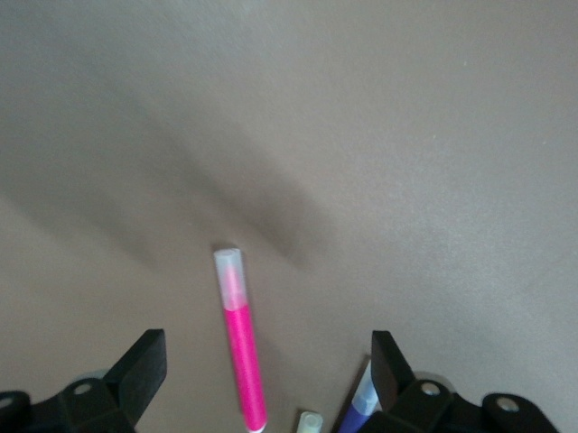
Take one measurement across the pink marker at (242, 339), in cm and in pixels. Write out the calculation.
True size ≈ 1.6 cm
Opposite edges: (230, 342), (254, 338)
Size in the image = √((254 - 230)² + (342 - 338)²) = 24 px
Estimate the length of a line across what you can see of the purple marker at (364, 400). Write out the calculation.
True size ≈ 1.7 cm
Opposite edges: (354, 396), (376, 406)
Size in the image = √((376 - 354)² + (406 - 396)²) = 24 px
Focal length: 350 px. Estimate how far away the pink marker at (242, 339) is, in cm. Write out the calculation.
Distance from the camera = focal length · true size / size in the image = 350 · 1.6 / 24 = 23.3 cm
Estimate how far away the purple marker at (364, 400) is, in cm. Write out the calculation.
Distance from the camera = focal length · true size / size in the image = 350 · 1.7 / 24 = 24.8 cm
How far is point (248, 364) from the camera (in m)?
0.230
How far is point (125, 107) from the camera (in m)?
0.198
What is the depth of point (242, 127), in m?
0.199
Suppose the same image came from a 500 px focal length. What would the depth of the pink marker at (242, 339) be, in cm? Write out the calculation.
Distance from the camera = focal length · true size / size in the image = 500 · 1.6 / 24 = 33.3 cm
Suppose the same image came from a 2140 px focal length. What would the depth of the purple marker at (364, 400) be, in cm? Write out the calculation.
Distance from the camera = focal length · true size / size in the image = 2140 · 1.7 / 24 = 151.6 cm
